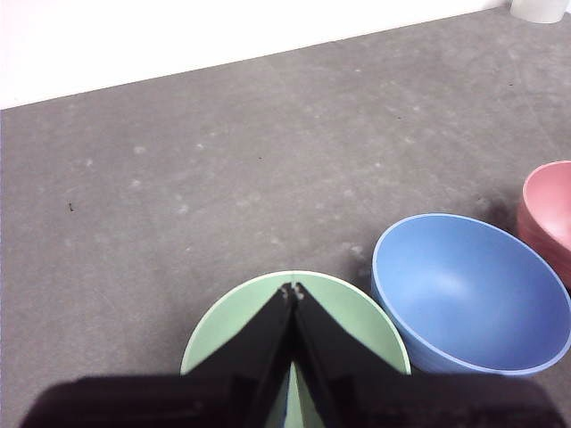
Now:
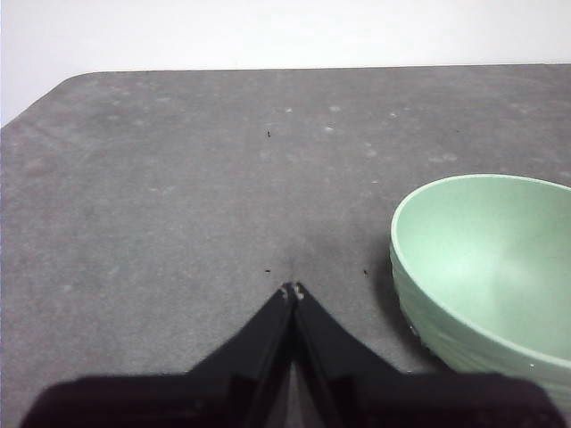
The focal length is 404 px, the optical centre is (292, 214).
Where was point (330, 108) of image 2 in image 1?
[134, 149]
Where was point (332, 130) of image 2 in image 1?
[140, 184]
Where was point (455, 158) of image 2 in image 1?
[259, 196]
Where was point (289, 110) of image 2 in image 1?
[89, 162]
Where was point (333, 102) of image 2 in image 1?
[136, 138]
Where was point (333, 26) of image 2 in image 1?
[117, 40]
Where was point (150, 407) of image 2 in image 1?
on the gripper
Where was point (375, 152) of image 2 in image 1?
[186, 207]
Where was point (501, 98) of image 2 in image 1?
[297, 101]
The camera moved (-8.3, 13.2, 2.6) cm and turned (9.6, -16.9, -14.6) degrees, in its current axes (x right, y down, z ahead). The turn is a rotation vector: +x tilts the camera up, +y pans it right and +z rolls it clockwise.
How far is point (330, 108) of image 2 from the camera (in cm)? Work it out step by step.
Same point in image 1: (134, 149)
Lens distortion: small
Corrected for the turn = (134, 149) rotated by (-9.6, 16.9, 14.6) degrees = (272, 199)
Parallax in y = 199 - 108 = 91 px
Pixels from centre = 199 - 214 = -15 px
Depth = (focal length * move down - pixels from centre * move ahead) / parallax = (404 * 13.2 - (-15) * 2.6) / 91 = (5332.8 - (-39)) / 91 = 5371.8 / 91 = 59.0 cm
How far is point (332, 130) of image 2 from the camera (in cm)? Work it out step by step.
Same point in image 1: (140, 184)
Lens distortion: small
Corrected for the turn = (140, 184) rotated by (-9.6, 16.9, 14.6) degrees = (268, 231)
Parallax in y = 231 - 130 = 101 px
Pixels from centre = 231 - 214 = 17 px
Depth = (focal length * move down - pixels from centre * move ahead) / parallax = (404 * 13.2 - 17 * 2.6) / 101 = (5332.8 - 44.2) / 101 = 5288.6 / 101 = 52.4 cm
